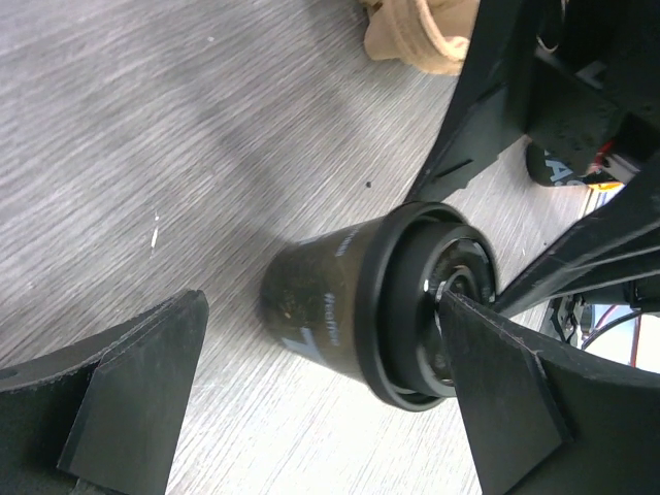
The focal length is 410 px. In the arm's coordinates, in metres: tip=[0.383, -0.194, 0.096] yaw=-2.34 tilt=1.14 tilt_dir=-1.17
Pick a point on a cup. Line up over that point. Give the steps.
Cup: at (330, 308)
Where the gripper would land: (218, 298)
Offset right in the image ≈ 0.013 m
Offset up in the image ≈ -0.004 m
Image right, in the arm's axes = (cos(yaw), sin(yaw)) = (cos(-2.34), sin(-2.34)) = (-0.696, -0.718)
Image up, in the arm's axes = (-sin(yaw), cos(yaw)) = (0.718, -0.696)
Move = offset right × image right + offset up × image up = 0.013 × (-0.696, -0.718) + (-0.004) × (0.718, -0.696) = (-0.012, -0.007) m
Target = tip + move = (0.383, -0.194) + (-0.012, -0.007) = (0.371, -0.201) m
Length of the move = √((-0.012)² + (-0.007)²) = 0.014 m
Already lined up (within 0.02 m)? 0.014 < 0.02, so yes
